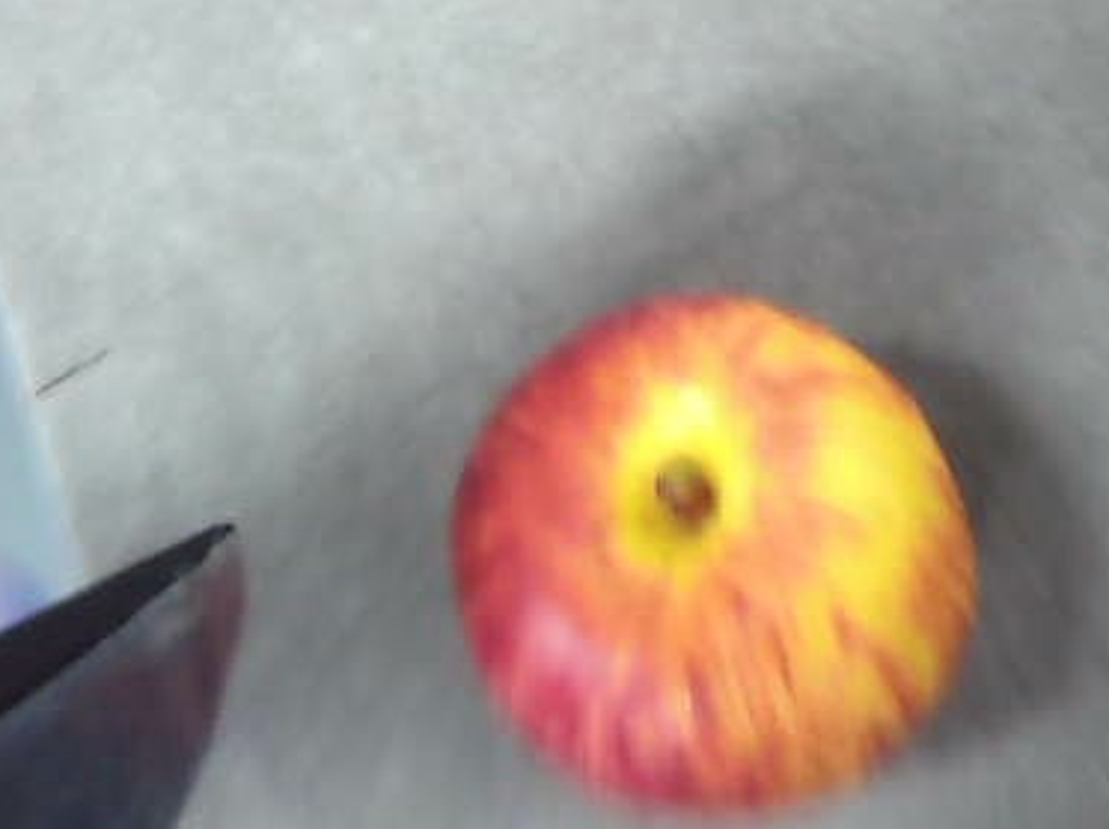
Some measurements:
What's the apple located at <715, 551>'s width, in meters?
0.070 meters
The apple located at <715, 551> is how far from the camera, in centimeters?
17.4 centimeters
